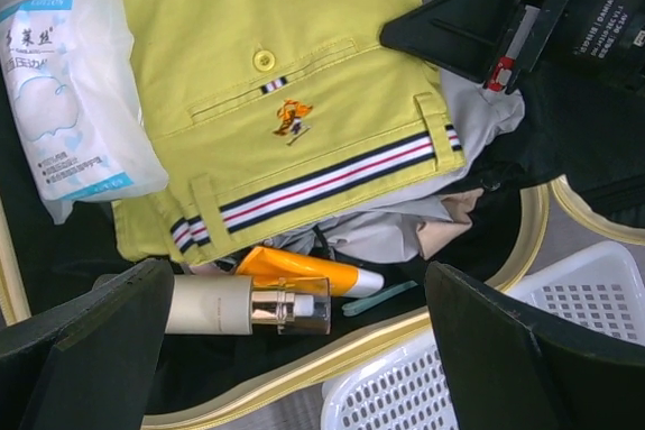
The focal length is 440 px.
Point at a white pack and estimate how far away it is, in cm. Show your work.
Location: (72, 76)
Edge pixels: (8, 90), (129, 61)
Size in the image = sqrt((129 - 8)**2 + (90 - 61)**2) = 124 px
Real size ~ 7.0 cm
Distance from the camera = focal length * real size / size in the image = 440 * 7.0 / 124 = 24.8 cm
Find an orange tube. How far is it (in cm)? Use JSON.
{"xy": [296, 270], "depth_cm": 32.3}
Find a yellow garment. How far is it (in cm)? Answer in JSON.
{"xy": [285, 55], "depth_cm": 31.6}
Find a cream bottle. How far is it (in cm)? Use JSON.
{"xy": [218, 304], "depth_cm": 29.8}
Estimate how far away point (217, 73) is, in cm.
30.9
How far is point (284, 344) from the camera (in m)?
0.308
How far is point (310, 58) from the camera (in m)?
0.318
